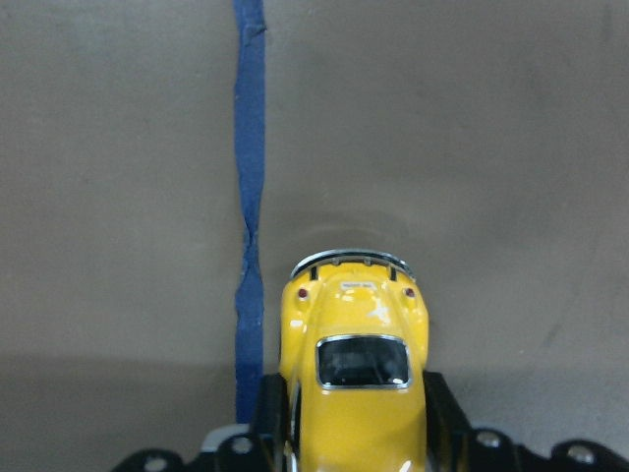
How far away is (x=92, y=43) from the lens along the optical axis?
0.14 meters

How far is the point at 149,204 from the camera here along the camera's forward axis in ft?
0.50

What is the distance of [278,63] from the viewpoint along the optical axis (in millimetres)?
147

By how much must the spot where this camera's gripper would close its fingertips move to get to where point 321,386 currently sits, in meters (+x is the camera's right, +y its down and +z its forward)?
(-0.010, -0.015, -0.031)

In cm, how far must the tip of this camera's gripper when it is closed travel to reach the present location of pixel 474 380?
5.0

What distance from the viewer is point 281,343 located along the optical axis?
0.15 m

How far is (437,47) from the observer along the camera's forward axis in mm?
150

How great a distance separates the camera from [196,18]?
14.3 centimetres

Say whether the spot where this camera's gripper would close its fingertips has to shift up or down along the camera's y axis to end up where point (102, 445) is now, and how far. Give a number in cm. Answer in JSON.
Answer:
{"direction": "down", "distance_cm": 1.9}

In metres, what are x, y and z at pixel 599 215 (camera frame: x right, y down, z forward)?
(0.102, -0.007, 0.165)

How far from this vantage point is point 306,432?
0.13 metres

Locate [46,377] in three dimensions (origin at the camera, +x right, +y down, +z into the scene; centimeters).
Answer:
(-9.5, 5.0, 16.0)

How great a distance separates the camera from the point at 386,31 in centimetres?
14.8

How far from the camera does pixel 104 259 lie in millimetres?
154

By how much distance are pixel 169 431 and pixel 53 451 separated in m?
0.04

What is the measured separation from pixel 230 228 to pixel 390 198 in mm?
56

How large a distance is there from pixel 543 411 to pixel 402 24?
153mm

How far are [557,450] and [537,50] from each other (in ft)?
0.40

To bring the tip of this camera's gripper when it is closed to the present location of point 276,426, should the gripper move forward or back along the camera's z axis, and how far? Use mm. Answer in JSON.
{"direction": "back", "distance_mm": 36}

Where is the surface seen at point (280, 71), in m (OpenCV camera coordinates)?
(-0.012, -0.053, 0.148)

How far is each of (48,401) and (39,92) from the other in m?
0.11

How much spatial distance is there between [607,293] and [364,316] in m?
0.10
